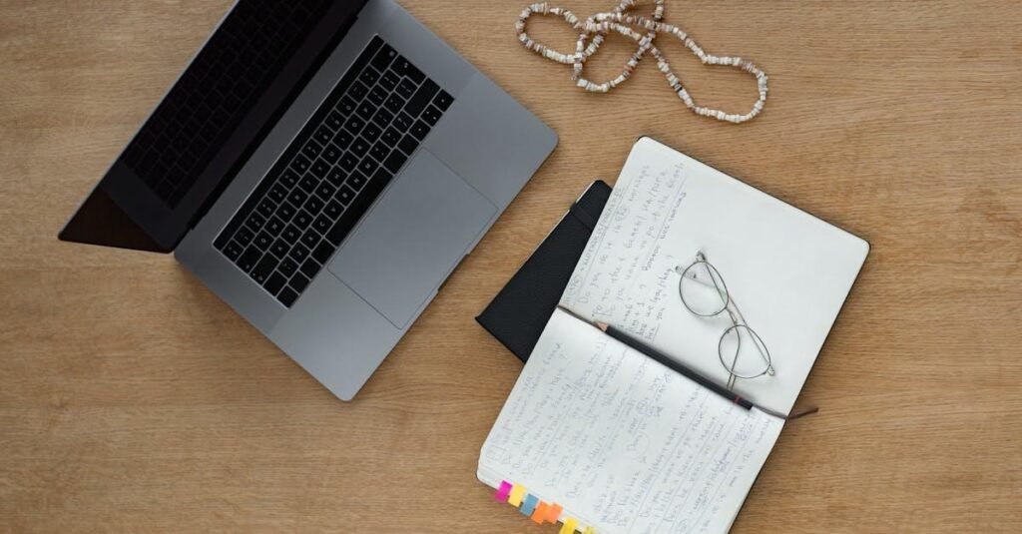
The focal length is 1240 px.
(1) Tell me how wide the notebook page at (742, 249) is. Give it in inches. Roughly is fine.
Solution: 7 in
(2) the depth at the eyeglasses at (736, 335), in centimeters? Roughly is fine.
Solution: 124 cm
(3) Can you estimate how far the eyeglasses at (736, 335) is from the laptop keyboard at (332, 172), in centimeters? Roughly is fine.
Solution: 45 cm
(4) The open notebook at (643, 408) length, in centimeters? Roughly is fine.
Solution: 39 cm
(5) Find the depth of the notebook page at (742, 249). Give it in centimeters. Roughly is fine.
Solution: 124 cm
